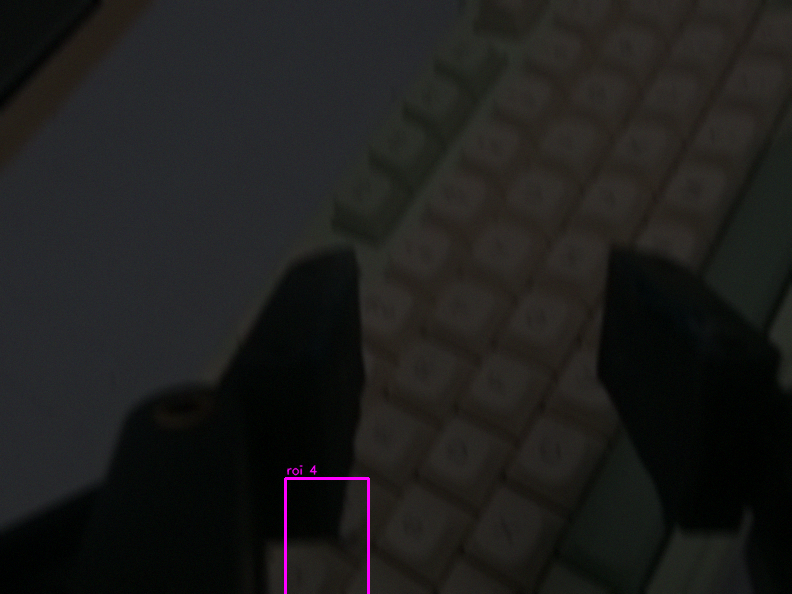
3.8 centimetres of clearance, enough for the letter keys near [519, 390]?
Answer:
Yes
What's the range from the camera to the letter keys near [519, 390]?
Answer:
15.2 centimetres
